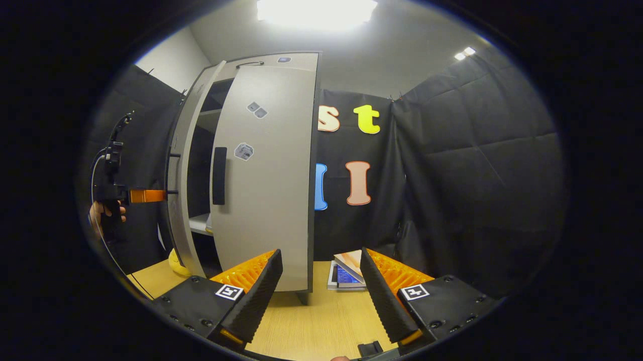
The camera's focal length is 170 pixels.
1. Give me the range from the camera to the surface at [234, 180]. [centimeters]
33.1 centimeters
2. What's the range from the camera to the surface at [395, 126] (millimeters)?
1045 millimeters
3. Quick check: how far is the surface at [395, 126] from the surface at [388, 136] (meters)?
0.113 meters
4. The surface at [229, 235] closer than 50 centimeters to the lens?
yes
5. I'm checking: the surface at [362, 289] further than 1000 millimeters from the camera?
no
